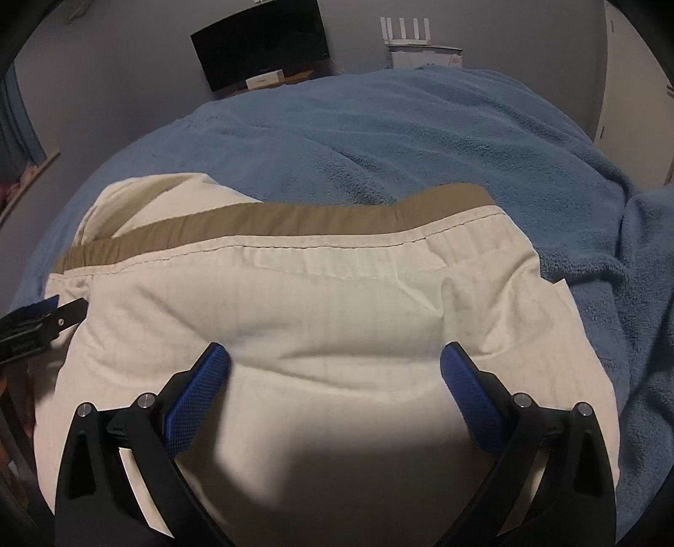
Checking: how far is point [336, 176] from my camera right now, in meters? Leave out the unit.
0.255
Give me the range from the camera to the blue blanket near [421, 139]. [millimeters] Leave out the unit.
276
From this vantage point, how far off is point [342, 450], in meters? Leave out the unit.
0.092
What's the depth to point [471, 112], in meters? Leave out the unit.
0.307
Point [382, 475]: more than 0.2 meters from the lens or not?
no
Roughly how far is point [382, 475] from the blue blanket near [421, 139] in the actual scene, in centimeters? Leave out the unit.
32.5
